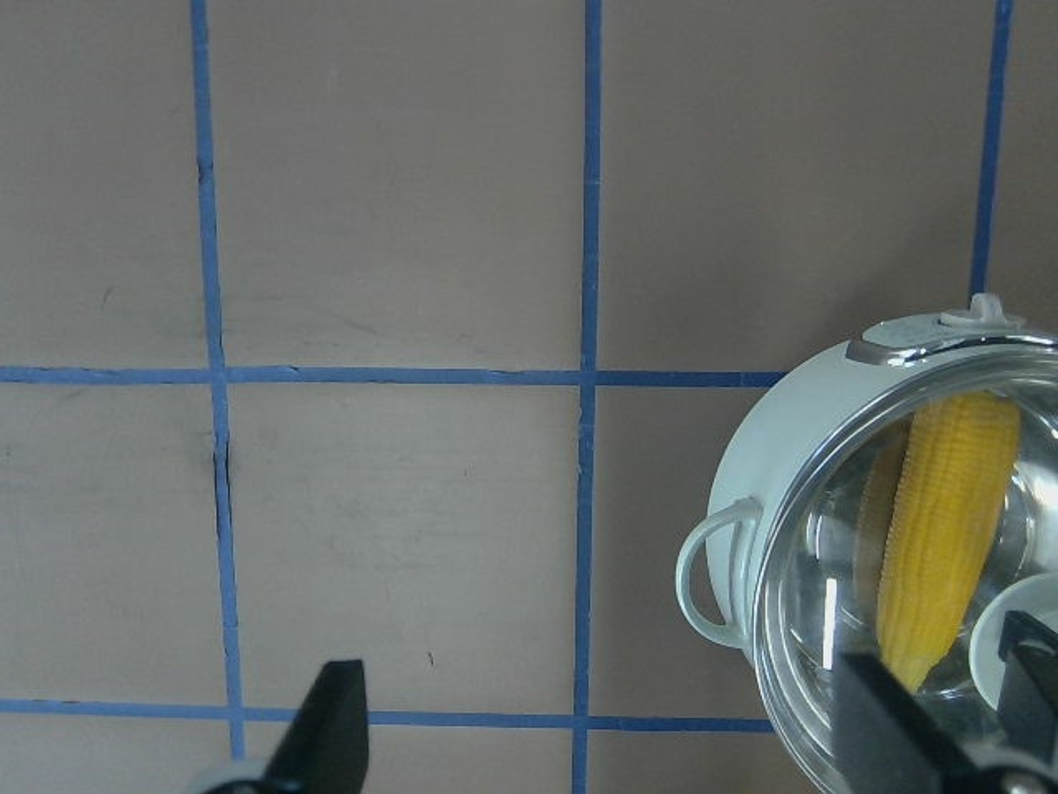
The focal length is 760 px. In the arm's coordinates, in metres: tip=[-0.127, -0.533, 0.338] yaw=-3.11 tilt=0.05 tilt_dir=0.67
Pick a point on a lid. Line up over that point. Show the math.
Lid: at (919, 513)
Where the gripper would land: (573, 417)
Error right in the picture: about 0.185 m
Error up in the picture: about -0.040 m
Picture right, in the arm's axes = (cos(yaw), sin(yaw)) = (cos(-3.11), sin(-3.11)) = (-1.000, -0.032)
Picture up, in the arm's axes = (-sin(yaw), cos(yaw)) = (0.032, -1.000)
Move = error right * picture right + error up * picture up = 0.185 * (-1.000, -0.032) + (-0.040) * (0.032, -1.000) = (-0.186, 0.034) m
Target = tip + move = (-0.127, -0.533) + (-0.186, 0.034) = (-0.313, -0.499) m
Length of the move = sqrt((-0.186)^2 + 0.034^2) = 0.189 m
Lined up before the move (within 0.02 m)? 0.189 >= 0.02, so no
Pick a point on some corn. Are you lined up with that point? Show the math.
Corn: at (961, 459)
Where the gripper would land: (573, 417)
Error right in the picture: about 0.200 m
Error up in the picture: about -0.008 m
Picture right, in the arm's axes = (cos(yaw), sin(yaw)) = (cos(-3.11), sin(-3.11)) = (-1.000, -0.032)
Picture up, in the arm's axes = (-sin(yaw), cos(yaw)) = (0.032, -1.000)
Move = error right * picture right + error up * picture up = 0.200 * (-1.000, -0.032) + (-0.008) * (0.032, -1.000) = (-0.200, 0.002) m
Target = tip + move = (-0.127, -0.533) + (-0.200, 0.002) = (-0.327, -0.531) m
Length of the move = sqrt((-0.200)^2 + 0.002^2) = 0.200 m
Lined up (within 0.02 m)? 0.200 >= 0.02, so no
